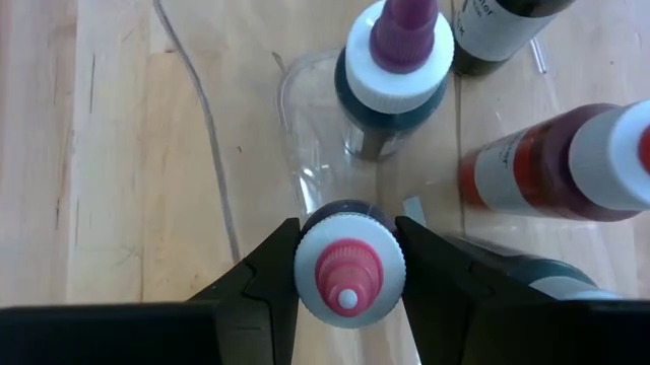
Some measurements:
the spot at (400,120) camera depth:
97 mm
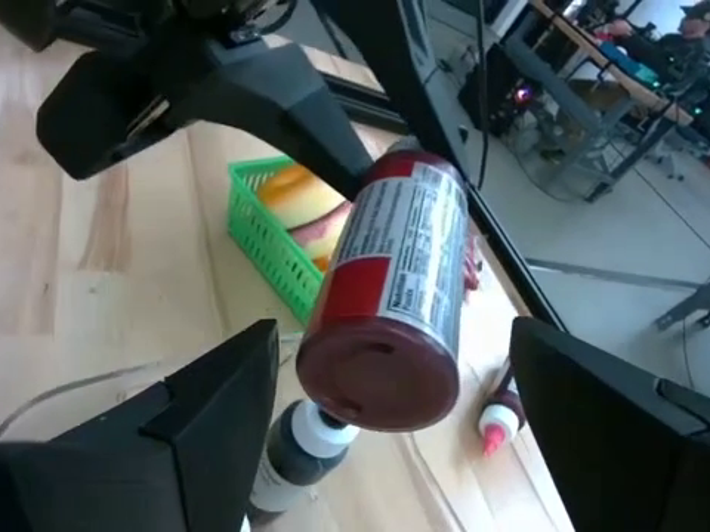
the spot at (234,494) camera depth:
80 mm
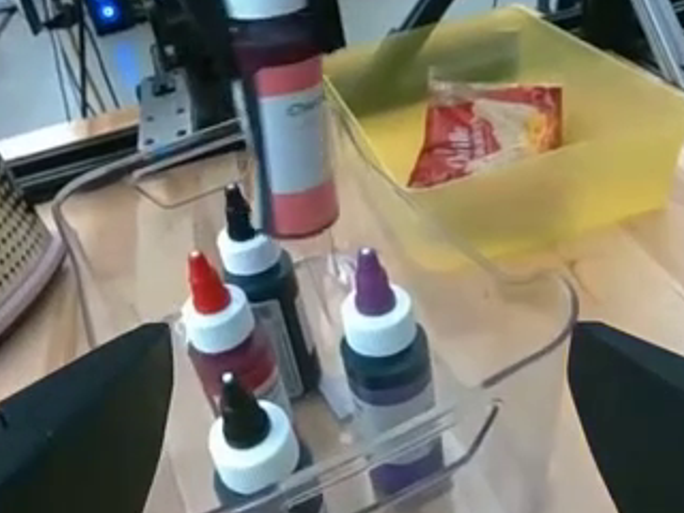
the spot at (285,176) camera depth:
240 mm
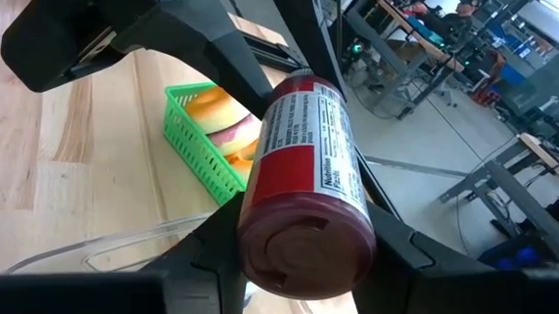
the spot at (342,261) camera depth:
77 mm
